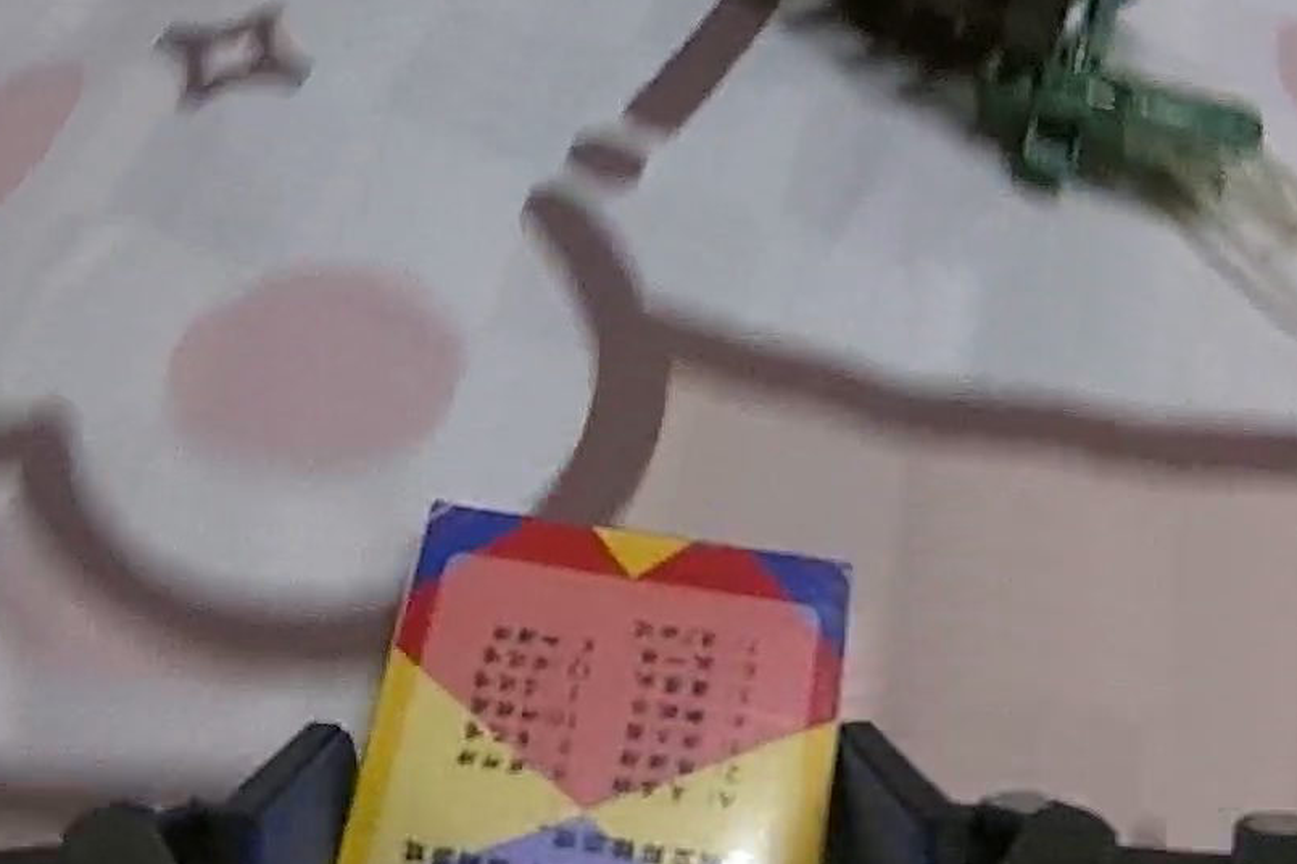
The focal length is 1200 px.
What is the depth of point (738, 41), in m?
0.233
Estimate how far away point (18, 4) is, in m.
0.240
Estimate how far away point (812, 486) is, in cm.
18.1
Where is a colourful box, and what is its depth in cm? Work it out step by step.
Position in the image: (595, 782)
Opposite edges: (359, 788), (819, 856)
Size in pixels = sqrt((819 - 359)^2 + (856 - 788)^2) = 465 px
Real size ≈ 5.0 cm
Distance from the camera = focal length * real size / size in pixels = 1200 * 5.0 / 465 = 12.9 cm
